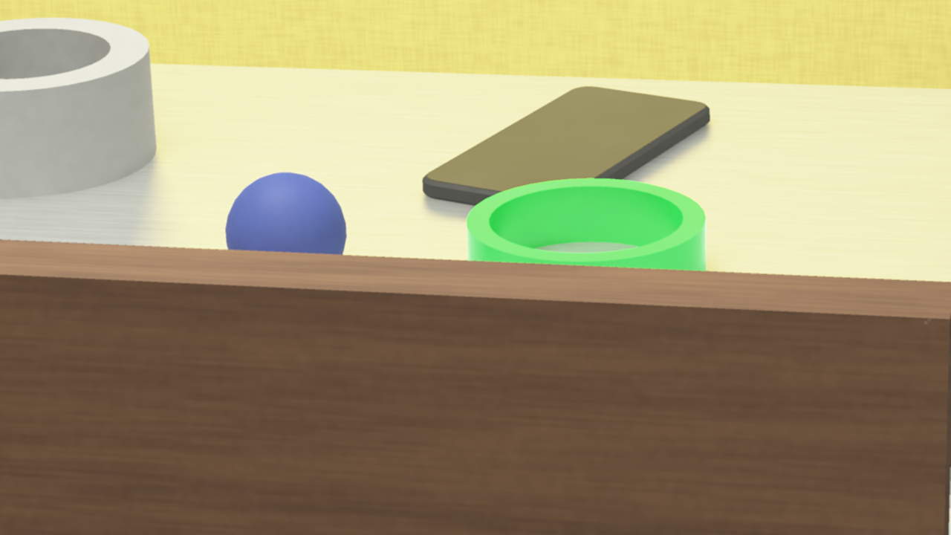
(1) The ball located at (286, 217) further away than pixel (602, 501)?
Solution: Yes
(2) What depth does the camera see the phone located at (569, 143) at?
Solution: Roughly 4.3 feet
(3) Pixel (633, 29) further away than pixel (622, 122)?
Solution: Yes
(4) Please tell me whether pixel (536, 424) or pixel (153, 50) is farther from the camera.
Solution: Pixel (153, 50)
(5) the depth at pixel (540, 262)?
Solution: Roughly 3.7 feet
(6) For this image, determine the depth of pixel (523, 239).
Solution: Roughly 4.0 feet
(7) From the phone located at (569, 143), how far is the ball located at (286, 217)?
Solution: Roughly 0.7 feet
